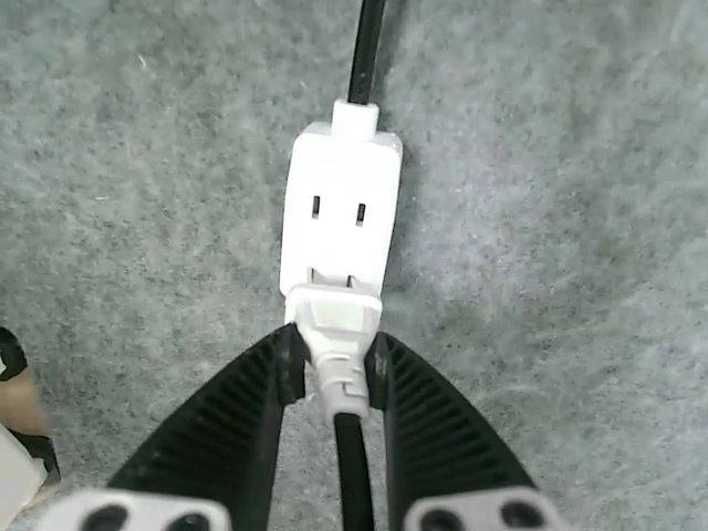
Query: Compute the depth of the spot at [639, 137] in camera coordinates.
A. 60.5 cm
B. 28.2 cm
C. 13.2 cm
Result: C. 13.2 cm
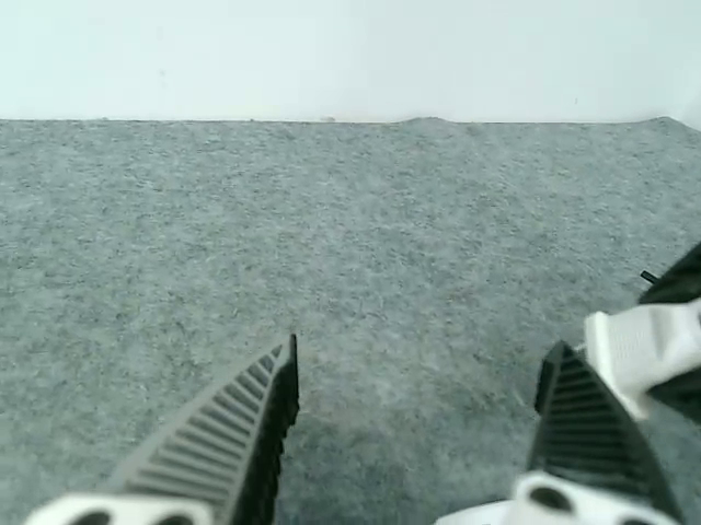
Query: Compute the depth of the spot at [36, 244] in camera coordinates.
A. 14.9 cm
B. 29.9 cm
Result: B. 29.9 cm
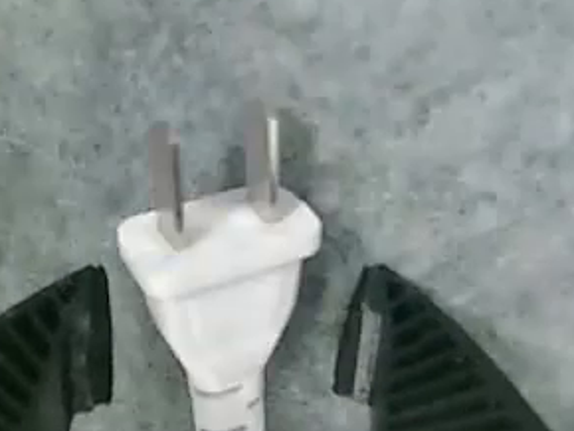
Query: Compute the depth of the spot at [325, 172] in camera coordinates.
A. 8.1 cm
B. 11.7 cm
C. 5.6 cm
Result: B. 11.7 cm
